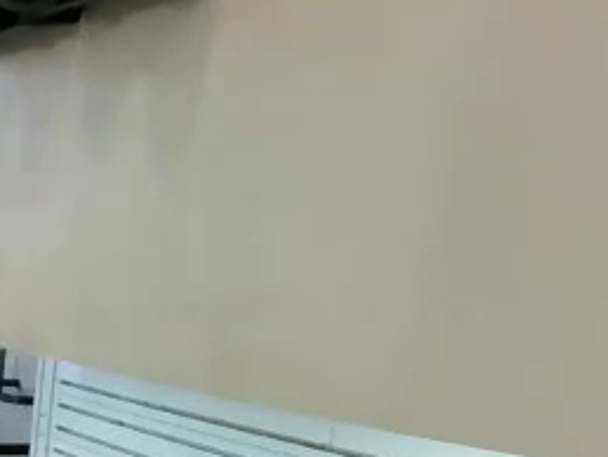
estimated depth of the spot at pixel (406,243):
22 in.
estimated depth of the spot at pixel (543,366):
19 in.
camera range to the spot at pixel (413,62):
23 in.
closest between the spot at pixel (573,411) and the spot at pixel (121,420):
The spot at pixel (573,411).
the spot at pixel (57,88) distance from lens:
35 in.
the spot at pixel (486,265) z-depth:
21 in.
